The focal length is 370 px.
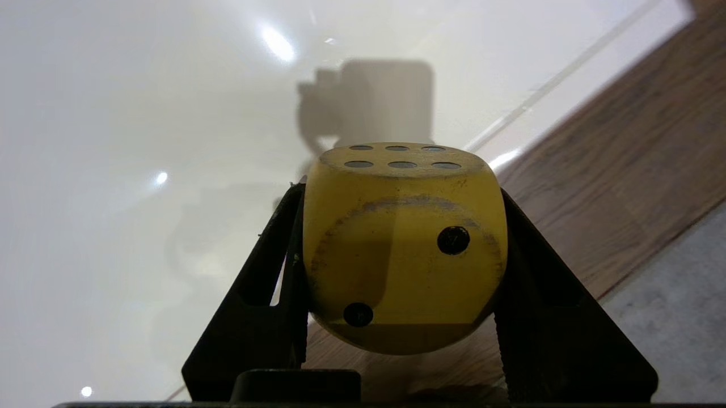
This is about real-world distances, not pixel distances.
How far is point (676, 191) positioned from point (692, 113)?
127mm

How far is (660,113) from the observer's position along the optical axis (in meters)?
0.583

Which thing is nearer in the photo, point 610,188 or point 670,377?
point 610,188

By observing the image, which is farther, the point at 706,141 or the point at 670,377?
the point at 670,377

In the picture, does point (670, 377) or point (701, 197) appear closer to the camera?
point (701, 197)

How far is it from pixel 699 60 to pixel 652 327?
1.527 feet

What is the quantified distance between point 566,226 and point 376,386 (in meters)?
0.469

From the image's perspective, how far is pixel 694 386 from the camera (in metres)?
0.727

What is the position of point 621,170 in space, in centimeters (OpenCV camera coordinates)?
(42.8, -6.8, 60.6)

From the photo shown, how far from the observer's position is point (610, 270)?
654 millimetres

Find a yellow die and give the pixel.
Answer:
[403, 243]

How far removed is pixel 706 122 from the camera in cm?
59.1

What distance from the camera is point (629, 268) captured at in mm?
656

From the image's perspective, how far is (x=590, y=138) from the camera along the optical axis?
1.932 feet

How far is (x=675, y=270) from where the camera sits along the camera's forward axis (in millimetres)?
657

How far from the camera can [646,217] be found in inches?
24.80

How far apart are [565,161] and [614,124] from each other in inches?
3.65

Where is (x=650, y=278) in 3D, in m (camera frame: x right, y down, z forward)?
(0.519, 0.120, 0.659)
